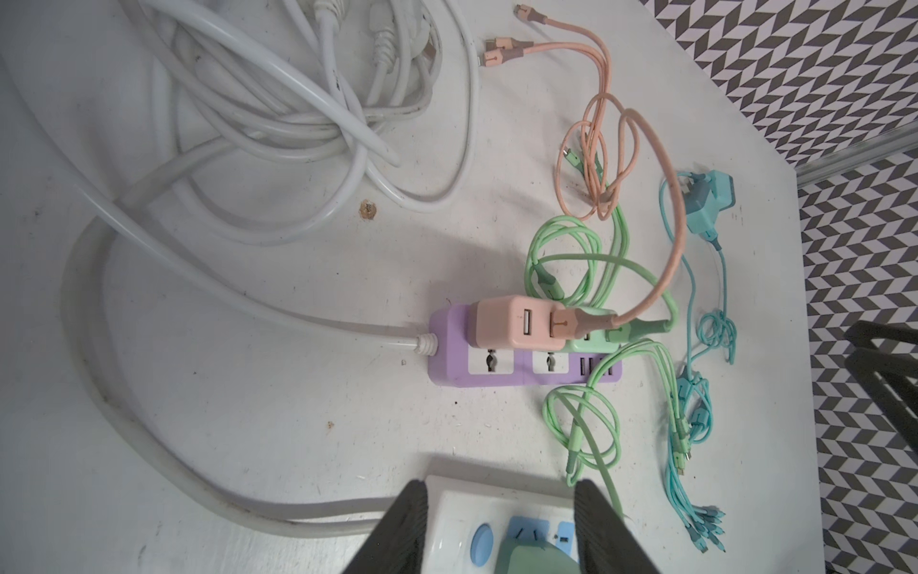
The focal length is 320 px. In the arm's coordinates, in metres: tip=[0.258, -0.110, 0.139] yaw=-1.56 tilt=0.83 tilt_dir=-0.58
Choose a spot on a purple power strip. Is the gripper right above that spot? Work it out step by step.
Purple power strip: at (447, 365)
Going straight down, the gripper lands at: (387, 439)
Error right in the image ~ 0.025 m
Error up in the image ~ 0.041 m
Image right, in the arm's axes = (cos(yaw), sin(yaw)) = (cos(-1.56), sin(-1.56)) = (0.011, -1.000)
Image up, in the arm's axes = (-sin(yaw), cos(yaw)) = (1.000, 0.011)
Move = error right * image right + error up * image up = 0.025 * (0.011, -1.000) + 0.041 * (1.000, 0.011) = (0.041, -0.025) m
Target = tip + move = (0.258, -0.110) + (0.041, -0.025) = (0.299, -0.135) m
Distance to move = sqrt(0.041**2 + (-0.025)**2) = 0.048 m
Lined up (within 0.02 m)? 0.048 >= 0.02, so no
